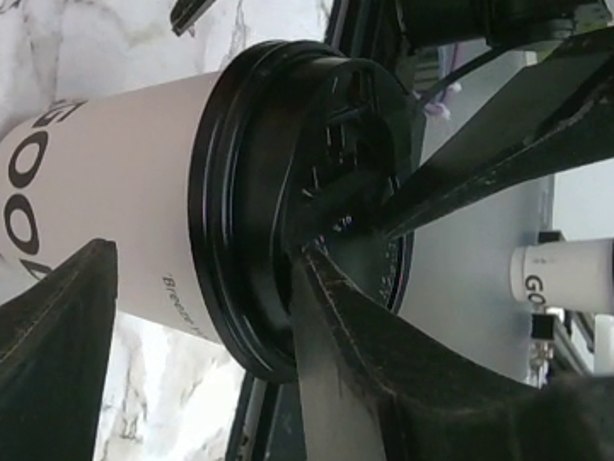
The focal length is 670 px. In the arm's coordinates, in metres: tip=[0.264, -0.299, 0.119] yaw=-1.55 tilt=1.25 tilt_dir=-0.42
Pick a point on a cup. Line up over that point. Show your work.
Cup: at (196, 173)
Where the gripper would land: (201, 257)
Gap right in the image ≈ -0.003 m
Gap up in the image ≈ 0.019 m
Image right, in the arm's axes = (cos(yaw), sin(yaw)) = (cos(-1.55), sin(-1.55)) = (0.021, -1.000)
Image up, in the arm's axes = (-sin(yaw), cos(yaw)) = (1.000, 0.021)
Move = gap right × image right + gap up × image up = -0.003 × (0.021, -1.000) + 0.019 × (1.000, 0.021) = (0.019, 0.003) m
New position = tip + move = (0.264, -0.299) + (0.019, 0.003) = (0.283, -0.296) m
Distance to move = √(0.019² + 0.003²) = 0.019 m
Lined up before the move (within 0.02 m)? 0.019 < 0.02, so yes
